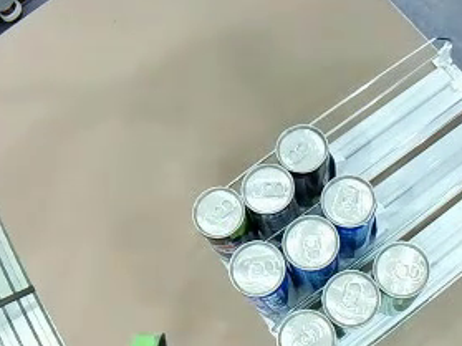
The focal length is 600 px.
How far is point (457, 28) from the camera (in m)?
1.786
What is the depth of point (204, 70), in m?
0.760
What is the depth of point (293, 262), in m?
0.528
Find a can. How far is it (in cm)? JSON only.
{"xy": [312, 239], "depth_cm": 53.4}
